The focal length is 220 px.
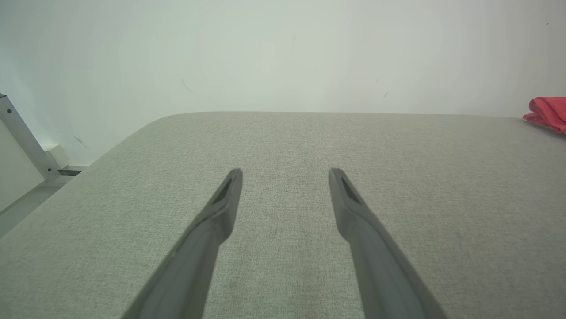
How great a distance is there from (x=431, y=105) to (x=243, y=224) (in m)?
0.696

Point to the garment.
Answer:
(548, 113)

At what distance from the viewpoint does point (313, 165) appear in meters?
0.294

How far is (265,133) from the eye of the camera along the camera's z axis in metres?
0.381

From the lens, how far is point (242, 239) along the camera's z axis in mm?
212

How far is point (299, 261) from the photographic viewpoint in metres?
0.195

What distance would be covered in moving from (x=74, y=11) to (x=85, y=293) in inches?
30.15

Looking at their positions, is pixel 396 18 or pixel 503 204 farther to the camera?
pixel 396 18

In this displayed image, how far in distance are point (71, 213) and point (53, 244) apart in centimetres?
4.5

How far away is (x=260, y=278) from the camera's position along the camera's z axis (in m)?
0.185

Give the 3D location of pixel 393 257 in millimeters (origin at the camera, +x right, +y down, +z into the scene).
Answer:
(33, 27, 64)

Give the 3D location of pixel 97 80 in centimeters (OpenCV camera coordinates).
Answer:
(-58.3, -27.8, 64.2)

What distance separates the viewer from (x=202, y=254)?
0.067 meters

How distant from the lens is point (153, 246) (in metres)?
0.210

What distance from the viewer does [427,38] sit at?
0.547 metres

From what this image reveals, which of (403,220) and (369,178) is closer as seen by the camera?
(403,220)

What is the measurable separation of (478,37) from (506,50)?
0.097m

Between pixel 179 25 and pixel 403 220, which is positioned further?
pixel 179 25
